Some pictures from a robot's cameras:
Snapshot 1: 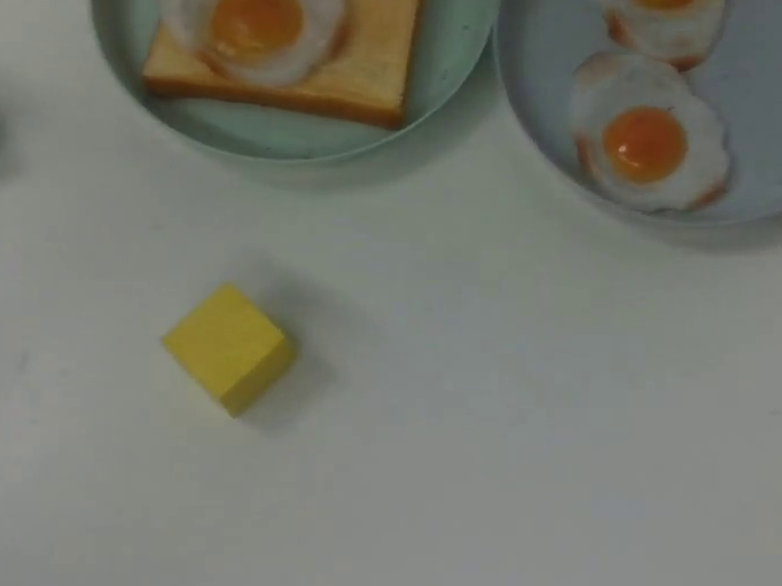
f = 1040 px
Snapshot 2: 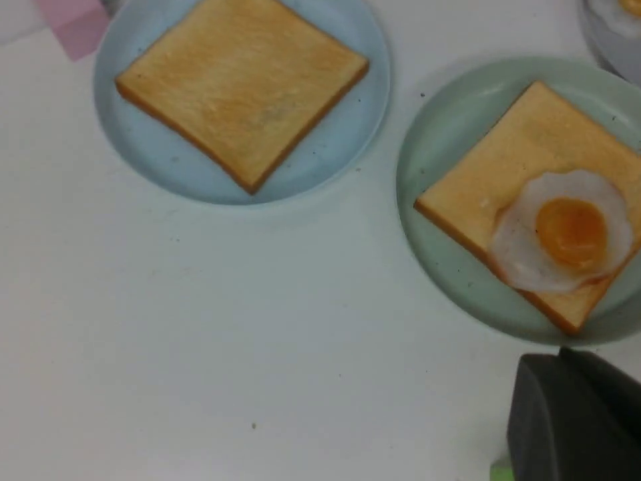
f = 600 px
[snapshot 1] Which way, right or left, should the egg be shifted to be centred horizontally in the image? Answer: Right
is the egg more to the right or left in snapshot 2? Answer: Right
